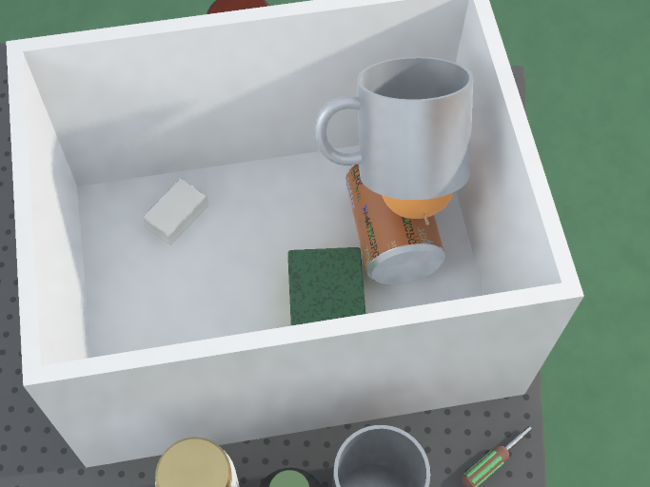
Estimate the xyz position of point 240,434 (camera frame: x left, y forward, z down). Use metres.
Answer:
(0.074, 0.878, 0.167)

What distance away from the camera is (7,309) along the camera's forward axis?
3.125 ft

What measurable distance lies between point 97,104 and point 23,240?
200 mm

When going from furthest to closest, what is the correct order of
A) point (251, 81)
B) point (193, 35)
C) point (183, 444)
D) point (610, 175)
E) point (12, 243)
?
point (610, 175), point (12, 243), point (251, 81), point (193, 35), point (183, 444)

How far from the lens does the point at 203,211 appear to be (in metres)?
1.001

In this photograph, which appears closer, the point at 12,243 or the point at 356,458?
the point at 356,458

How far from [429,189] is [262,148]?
0.265 m

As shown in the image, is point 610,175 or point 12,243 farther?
point 610,175

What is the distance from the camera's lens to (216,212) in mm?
1000

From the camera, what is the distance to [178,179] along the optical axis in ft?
3.337

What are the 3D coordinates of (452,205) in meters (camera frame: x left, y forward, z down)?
(-0.127, 1.008, -0.037)

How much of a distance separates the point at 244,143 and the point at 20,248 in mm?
314

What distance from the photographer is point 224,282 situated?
38.03 inches

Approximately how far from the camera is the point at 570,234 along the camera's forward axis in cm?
182.8

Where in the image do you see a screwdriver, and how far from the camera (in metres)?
[490,462], 0.879 metres

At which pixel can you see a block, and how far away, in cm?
(175, 211), 97.7 cm

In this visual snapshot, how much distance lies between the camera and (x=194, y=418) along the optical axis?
818mm

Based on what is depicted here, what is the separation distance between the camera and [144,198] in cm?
100.7

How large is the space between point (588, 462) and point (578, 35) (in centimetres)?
87.1
